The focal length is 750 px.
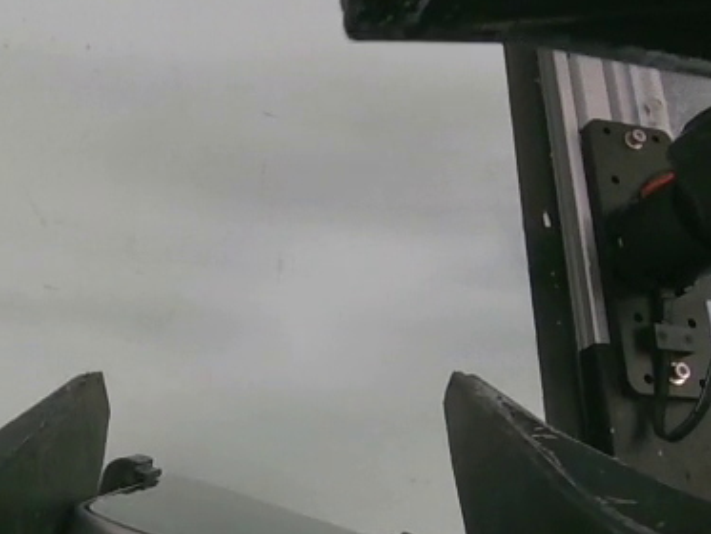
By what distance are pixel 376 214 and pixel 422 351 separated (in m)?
0.091

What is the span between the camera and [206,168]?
445 mm

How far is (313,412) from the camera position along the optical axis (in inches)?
16.03

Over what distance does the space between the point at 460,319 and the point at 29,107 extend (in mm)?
286

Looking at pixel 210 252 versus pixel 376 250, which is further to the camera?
pixel 376 250

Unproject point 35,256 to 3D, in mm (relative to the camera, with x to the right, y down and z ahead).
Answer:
(-175, -6, 393)

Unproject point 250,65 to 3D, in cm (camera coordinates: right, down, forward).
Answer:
(-6.9, -13.1, 48.4)

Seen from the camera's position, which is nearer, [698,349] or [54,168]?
[54,168]

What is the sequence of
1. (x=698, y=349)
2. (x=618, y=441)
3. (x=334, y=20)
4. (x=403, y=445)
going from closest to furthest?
(x=403, y=445) → (x=618, y=441) → (x=698, y=349) → (x=334, y=20)

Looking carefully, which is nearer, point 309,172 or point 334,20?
point 309,172

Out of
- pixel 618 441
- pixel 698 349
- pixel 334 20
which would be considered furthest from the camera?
pixel 334 20

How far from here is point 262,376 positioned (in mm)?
406

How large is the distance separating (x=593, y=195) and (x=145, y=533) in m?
0.462

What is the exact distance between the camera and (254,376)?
15.93 inches

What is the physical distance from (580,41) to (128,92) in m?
0.378

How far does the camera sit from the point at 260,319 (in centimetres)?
41.9

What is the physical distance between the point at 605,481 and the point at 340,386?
332 mm

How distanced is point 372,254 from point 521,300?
0.327ft

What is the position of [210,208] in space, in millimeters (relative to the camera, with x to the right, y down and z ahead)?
(-86, -34, 436)

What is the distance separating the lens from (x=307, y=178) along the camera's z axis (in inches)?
18.27

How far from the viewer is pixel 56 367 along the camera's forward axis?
1.227 ft

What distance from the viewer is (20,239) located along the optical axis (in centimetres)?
39.4

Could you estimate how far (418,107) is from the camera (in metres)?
0.512
